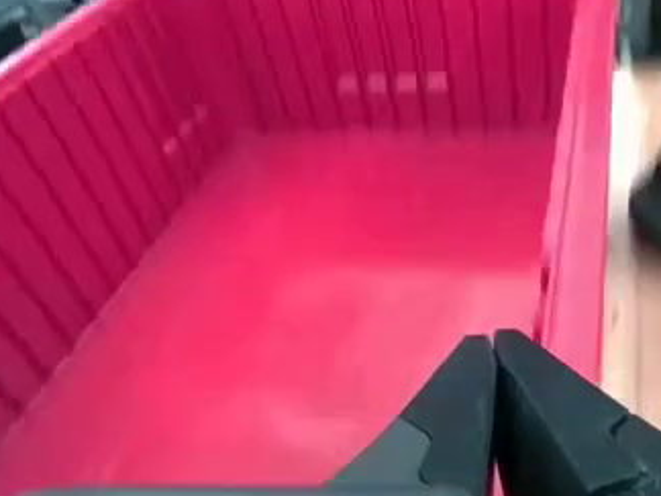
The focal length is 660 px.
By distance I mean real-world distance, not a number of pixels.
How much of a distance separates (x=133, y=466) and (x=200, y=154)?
34.0cm

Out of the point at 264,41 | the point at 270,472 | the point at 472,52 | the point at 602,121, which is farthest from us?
the point at 264,41

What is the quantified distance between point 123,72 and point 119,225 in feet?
0.435

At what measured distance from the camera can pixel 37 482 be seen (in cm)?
47.3

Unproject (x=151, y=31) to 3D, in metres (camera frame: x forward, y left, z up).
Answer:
(0.634, 0.159, 0.197)

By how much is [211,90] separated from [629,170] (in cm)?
42.4

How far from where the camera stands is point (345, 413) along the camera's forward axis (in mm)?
433

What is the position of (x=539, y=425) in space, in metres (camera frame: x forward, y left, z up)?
(0.074, -0.024, -0.021)

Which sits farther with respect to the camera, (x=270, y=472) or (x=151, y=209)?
(x=151, y=209)

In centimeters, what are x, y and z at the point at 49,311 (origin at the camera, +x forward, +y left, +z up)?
(54.0, 20.9, -4.8)

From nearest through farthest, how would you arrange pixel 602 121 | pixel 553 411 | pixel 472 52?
pixel 553 411
pixel 602 121
pixel 472 52

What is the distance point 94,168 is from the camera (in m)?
0.577

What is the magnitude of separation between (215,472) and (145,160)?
312mm

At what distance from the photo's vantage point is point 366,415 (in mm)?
426

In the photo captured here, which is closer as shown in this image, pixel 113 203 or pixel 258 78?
pixel 113 203

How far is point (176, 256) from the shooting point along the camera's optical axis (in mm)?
621

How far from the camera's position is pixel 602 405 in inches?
2.83

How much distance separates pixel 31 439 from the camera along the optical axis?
50.6 centimetres

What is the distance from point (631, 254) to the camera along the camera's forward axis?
0.496 metres

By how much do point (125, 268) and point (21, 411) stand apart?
0.142m

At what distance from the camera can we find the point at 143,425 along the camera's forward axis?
47.8 centimetres

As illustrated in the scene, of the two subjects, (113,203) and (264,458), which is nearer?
(264,458)

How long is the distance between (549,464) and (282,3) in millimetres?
629
